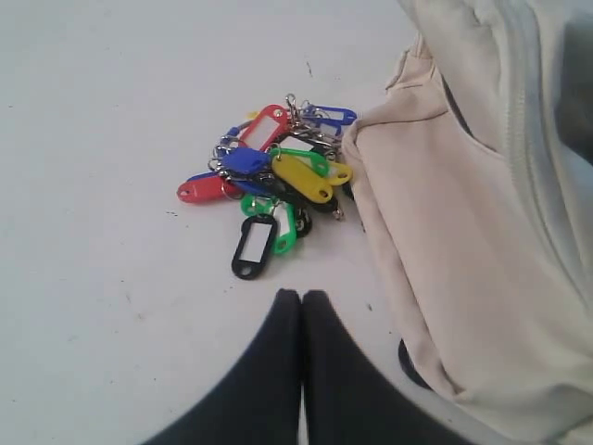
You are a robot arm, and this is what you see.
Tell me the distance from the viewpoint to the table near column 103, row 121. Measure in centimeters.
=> 37.7 centimeters.
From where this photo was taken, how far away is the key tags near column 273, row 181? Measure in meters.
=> 0.295 meters.
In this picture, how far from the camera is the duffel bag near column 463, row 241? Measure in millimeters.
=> 254 millimeters.
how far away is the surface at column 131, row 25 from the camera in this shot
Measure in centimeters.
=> 51.8 centimeters.
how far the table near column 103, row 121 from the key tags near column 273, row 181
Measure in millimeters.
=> 173 millimeters.
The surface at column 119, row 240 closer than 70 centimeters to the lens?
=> Yes.
